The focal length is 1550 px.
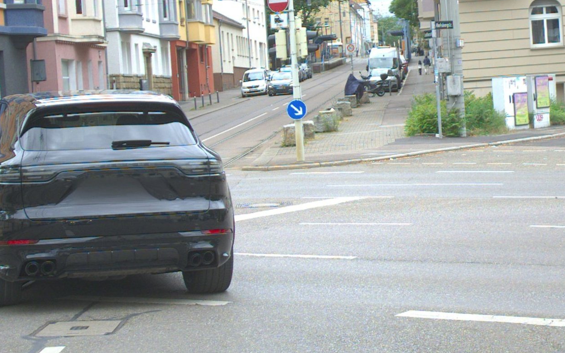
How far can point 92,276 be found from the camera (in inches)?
442

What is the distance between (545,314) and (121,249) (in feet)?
10.1

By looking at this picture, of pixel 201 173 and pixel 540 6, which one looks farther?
pixel 540 6

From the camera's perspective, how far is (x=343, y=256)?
1503cm

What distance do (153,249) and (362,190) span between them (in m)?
12.8

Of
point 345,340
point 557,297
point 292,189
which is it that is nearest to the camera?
point 345,340

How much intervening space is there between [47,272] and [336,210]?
365 inches

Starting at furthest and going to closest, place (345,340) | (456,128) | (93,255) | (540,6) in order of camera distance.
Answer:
1. (540,6)
2. (456,128)
3. (93,255)
4. (345,340)

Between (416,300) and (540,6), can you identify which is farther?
(540,6)

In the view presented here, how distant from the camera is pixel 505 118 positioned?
41396mm

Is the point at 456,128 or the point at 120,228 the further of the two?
the point at 456,128

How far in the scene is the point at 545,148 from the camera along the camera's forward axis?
33745 mm

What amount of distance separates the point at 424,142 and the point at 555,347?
26.4 meters

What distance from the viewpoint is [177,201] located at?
36.6ft

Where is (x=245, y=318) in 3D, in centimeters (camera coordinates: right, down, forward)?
(-27, 101, 1110)

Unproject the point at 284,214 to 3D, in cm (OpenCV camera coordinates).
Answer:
(3, 47, 1967)

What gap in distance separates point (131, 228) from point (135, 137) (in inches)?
25.7

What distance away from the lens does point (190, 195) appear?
36.8ft

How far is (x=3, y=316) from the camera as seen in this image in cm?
1166

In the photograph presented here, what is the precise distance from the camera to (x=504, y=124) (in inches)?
1628

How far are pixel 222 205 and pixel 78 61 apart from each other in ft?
195

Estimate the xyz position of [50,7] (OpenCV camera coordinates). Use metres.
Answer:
(-8.93, -6.48, 59.94)

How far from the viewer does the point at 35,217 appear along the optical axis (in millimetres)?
11067
